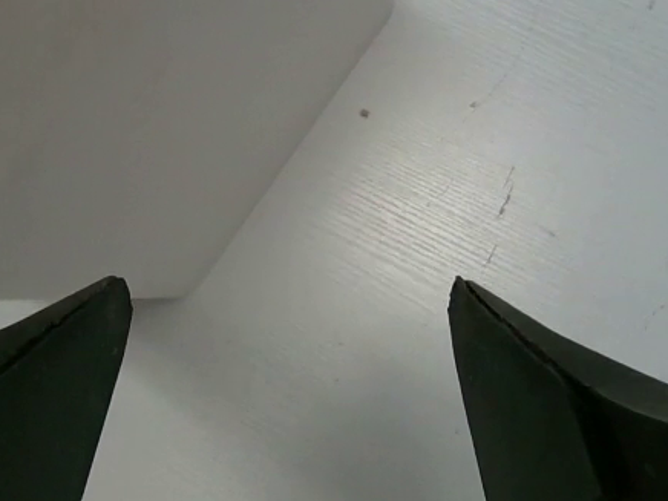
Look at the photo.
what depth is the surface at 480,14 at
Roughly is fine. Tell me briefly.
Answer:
Approximately 406 mm.
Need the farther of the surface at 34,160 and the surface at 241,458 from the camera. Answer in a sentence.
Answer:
I think the surface at 241,458.
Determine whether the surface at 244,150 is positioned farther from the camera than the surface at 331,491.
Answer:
No.
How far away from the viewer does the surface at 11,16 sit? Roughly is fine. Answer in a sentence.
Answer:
The camera is 148 mm from the surface at 11,16.
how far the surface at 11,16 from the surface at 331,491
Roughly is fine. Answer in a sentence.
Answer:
It comes to 338 mm.
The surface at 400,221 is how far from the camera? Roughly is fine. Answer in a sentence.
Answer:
The camera is 403 mm from the surface at 400,221.
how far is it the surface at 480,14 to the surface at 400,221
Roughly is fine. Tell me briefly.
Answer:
Around 152 mm, point to point.
